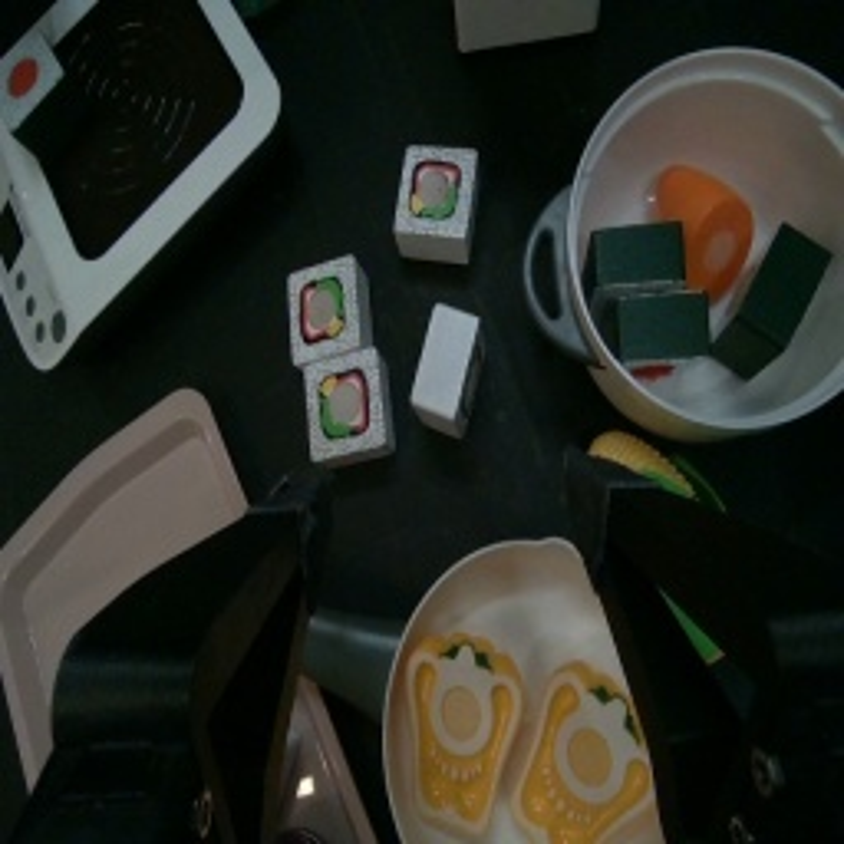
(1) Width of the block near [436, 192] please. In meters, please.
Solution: around 0.036 m
